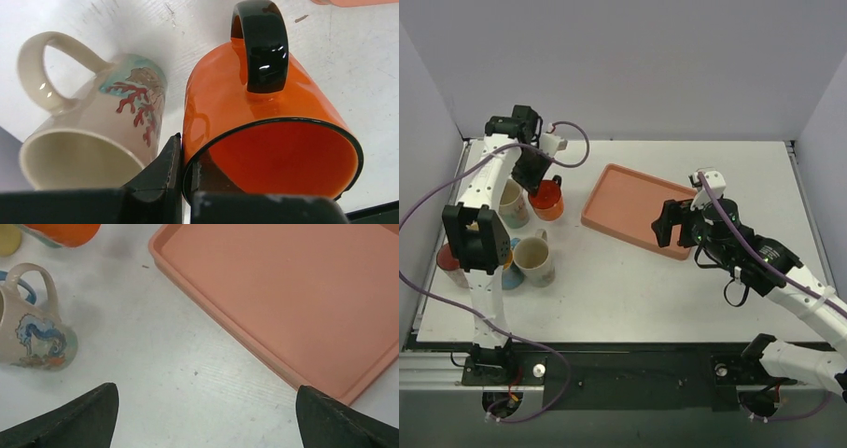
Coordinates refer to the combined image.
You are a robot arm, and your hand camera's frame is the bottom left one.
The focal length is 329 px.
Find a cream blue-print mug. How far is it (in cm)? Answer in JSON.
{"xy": [6, 322], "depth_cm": 35.8}
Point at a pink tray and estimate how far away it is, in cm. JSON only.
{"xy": [315, 268], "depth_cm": 41.0}
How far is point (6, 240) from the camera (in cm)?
54.1
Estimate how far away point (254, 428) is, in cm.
39.0
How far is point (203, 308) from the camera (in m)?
0.44
